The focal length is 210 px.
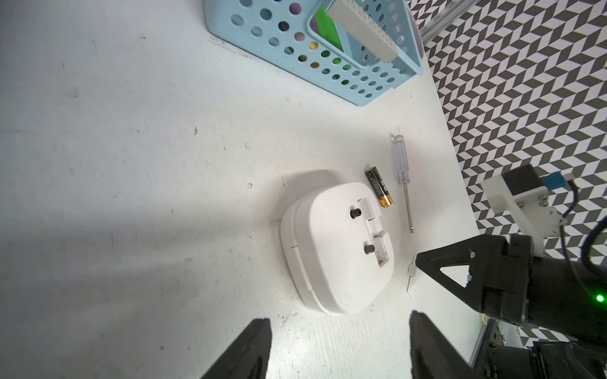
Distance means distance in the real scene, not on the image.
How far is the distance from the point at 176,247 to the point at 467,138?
0.75 m

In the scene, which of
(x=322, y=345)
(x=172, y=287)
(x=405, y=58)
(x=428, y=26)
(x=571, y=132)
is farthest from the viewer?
(x=428, y=26)

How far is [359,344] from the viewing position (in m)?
0.20

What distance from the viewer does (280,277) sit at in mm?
160

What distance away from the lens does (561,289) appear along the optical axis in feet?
0.54

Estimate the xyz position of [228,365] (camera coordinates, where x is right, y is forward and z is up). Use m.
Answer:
(-0.027, 0.063, -0.046)

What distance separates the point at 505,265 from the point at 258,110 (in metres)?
0.24

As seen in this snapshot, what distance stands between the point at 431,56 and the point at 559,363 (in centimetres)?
74.6

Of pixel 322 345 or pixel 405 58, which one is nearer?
pixel 322 345

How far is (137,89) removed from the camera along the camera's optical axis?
0.13m

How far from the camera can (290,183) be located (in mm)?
188

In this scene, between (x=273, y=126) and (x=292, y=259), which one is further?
(x=273, y=126)

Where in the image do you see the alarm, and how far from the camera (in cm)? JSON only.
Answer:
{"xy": [334, 250], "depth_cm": 15.8}

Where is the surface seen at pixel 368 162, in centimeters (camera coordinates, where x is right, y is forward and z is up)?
(6.6, 28.5, 4.9)

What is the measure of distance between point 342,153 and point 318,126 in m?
0.04

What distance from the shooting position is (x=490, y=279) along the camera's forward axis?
18.5cm

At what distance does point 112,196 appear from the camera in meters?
0.11

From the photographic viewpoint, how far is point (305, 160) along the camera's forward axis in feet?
0.68
